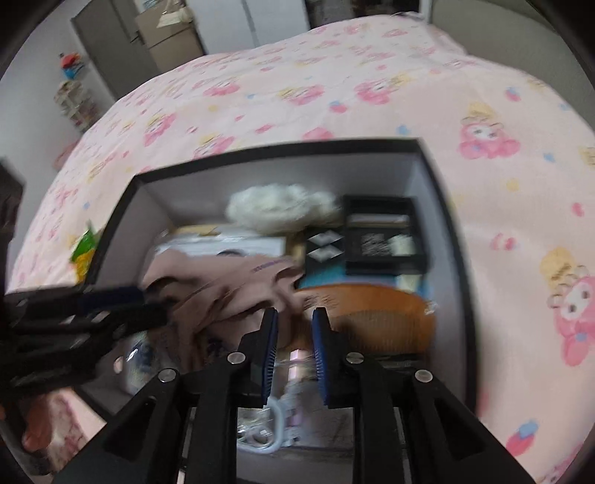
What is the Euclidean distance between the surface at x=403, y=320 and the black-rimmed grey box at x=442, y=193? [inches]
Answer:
around 3.5 inches
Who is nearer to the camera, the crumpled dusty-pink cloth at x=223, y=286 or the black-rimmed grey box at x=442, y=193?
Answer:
the black-rimmed grey box
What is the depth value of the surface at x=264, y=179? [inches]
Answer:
around 7.7 inches
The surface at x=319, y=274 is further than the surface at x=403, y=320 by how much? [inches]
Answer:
around 1.6 inches
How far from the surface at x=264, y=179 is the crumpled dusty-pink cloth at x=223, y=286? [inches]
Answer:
around 3.9 inches
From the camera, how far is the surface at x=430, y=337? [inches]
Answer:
around 5.1 inches
